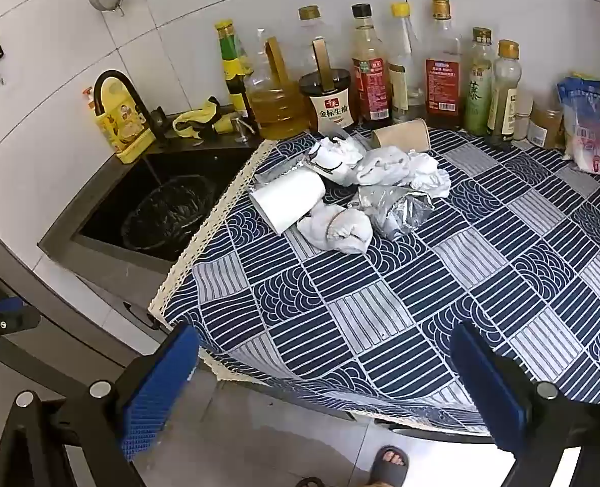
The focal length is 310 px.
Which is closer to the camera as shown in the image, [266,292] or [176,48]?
[266,292]

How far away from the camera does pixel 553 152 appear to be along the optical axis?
16.29 inches

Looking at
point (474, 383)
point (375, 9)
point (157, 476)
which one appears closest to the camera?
point (474, 383)

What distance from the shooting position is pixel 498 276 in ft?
1.026

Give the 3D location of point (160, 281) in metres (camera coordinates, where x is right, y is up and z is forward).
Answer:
(-0.219, -0.059, 0.448)

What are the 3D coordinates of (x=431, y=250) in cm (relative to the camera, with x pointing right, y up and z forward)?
(16.2, -0.9, 35.9)

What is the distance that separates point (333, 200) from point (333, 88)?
0.212 meters

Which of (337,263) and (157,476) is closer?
(337,263)

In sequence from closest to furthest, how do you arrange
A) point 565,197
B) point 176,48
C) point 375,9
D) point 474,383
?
point 474,383 → point 565,197 → point 375,9 → point 176,48

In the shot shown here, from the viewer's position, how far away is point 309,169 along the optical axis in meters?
0.415

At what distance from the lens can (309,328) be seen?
33.7 centimetres

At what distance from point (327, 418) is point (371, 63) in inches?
44.33

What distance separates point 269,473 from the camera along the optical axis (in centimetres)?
93.2

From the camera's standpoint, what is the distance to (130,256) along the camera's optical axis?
0.506m

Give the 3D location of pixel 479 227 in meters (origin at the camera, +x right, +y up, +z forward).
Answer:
(0.240, 0.022, 0.364)

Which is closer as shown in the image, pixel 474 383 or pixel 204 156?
pixel 474 383

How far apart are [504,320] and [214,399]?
1.225m

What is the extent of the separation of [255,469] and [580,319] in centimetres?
117.1

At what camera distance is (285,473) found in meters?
0.922

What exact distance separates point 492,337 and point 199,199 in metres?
0.647

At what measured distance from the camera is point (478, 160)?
0.444 meters

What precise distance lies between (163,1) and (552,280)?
94.1 centimetres

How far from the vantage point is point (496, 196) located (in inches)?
15.28
